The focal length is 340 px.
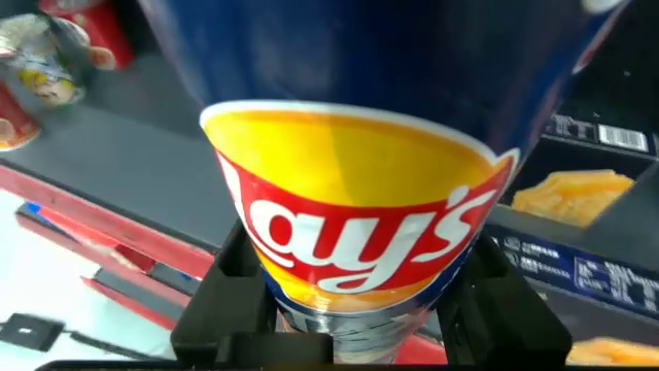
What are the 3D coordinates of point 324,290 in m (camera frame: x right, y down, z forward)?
(0.000, 0.021, 0.066)

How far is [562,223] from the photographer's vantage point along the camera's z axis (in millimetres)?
277

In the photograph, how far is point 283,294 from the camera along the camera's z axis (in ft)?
0.244

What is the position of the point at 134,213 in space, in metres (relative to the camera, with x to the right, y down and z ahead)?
(-0.226, 0.034, 0.392)

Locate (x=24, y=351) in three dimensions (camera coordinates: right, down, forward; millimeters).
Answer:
(-1126, 623, 1243)

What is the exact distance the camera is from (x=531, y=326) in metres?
0.068

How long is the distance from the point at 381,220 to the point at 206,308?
4.5 centimetres

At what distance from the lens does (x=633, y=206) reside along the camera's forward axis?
292 millimetres

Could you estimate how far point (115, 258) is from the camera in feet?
2.490

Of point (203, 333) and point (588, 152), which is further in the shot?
point (588, 152)

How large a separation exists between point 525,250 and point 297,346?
0.161 metres

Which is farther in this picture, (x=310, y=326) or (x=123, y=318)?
(x=123, y=318)

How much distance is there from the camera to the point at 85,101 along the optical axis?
0.528 meters

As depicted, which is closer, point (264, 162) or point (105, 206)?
point (264, 162)

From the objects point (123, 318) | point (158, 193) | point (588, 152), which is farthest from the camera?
point (123, 318)

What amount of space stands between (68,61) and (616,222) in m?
0.711

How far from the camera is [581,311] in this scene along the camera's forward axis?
0.162 m

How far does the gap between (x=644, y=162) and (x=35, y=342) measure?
1.776m

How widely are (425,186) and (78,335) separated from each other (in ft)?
5.440

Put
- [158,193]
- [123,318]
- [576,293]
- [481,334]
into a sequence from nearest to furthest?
1. [481,334]
2. [576,293]
3. [158,193]
4. [123,318]

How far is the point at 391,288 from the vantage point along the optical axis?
66 mm

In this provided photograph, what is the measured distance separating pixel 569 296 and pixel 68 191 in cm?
52.9

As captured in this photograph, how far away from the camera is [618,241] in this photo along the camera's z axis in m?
0.279
